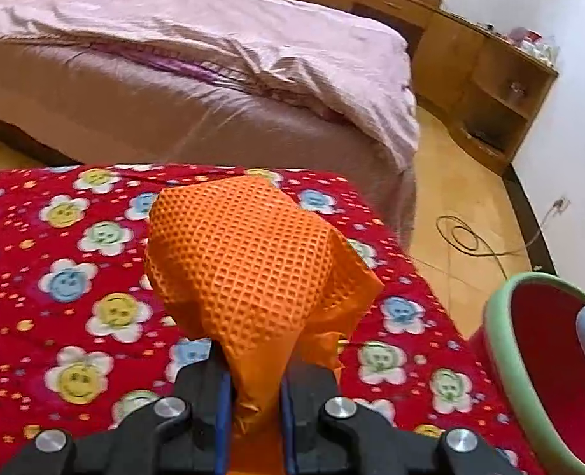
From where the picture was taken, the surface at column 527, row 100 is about 2134 millimetres away.
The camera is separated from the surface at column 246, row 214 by 124 millimetres.
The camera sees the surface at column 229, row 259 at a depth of 110 millimetres.
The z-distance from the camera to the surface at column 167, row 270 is 113 millimetres.
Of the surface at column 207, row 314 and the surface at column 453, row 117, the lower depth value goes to the surface at column 207, row 314.
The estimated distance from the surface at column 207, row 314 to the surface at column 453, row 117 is 2952 millimetres.
